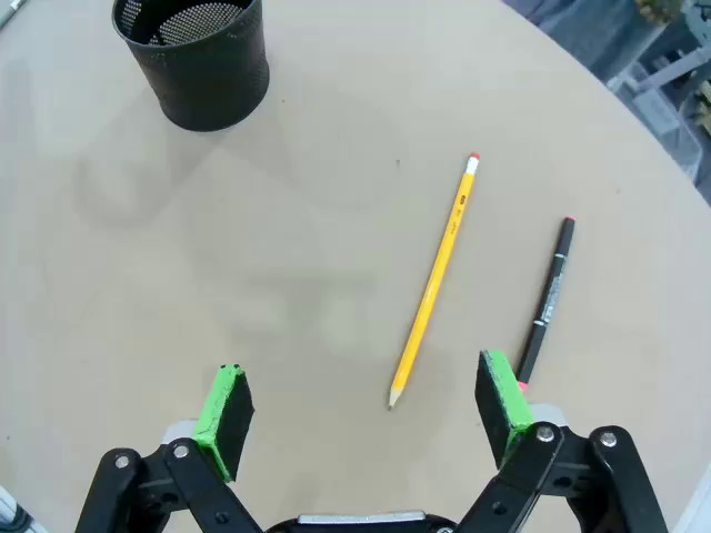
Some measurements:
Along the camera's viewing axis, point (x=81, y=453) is 21.3 cm out.
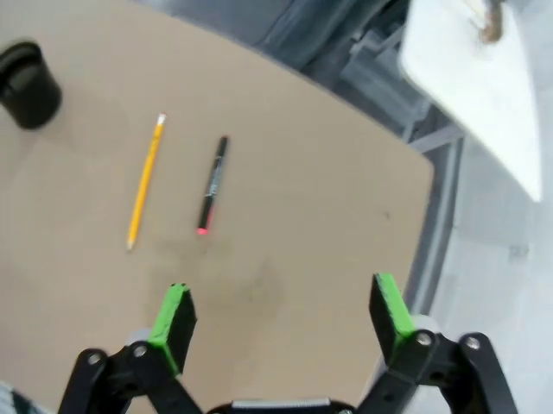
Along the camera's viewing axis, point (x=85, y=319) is 30.8 cm out.
